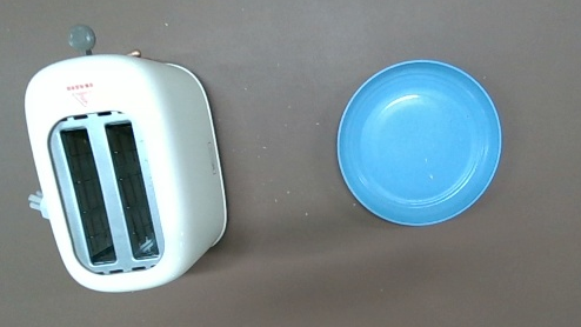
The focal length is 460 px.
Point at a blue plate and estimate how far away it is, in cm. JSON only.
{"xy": [419, 137], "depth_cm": 56.2}
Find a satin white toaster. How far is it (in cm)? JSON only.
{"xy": [132, 198], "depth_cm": 44.4}
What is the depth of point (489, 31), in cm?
54.7
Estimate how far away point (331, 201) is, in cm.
58.6
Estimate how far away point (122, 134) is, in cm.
44.2
